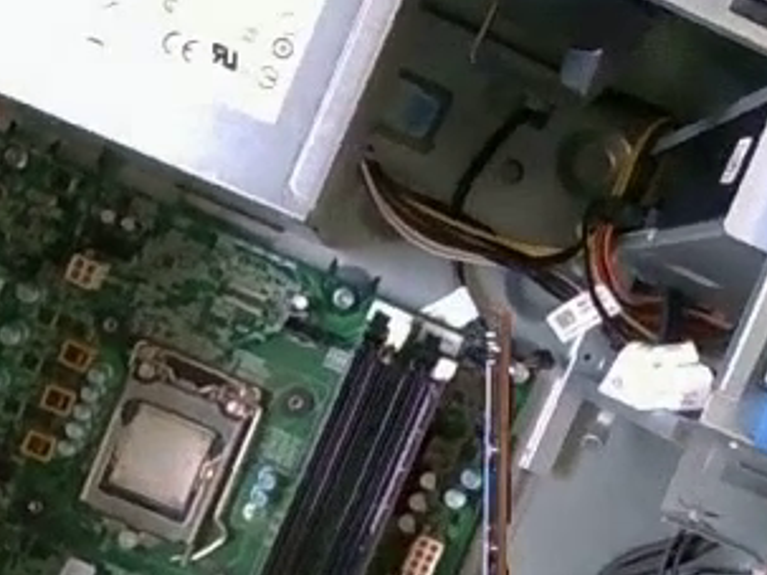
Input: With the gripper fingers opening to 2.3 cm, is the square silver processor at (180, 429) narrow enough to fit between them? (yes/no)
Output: No.
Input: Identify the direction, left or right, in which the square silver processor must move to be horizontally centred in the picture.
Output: Right.
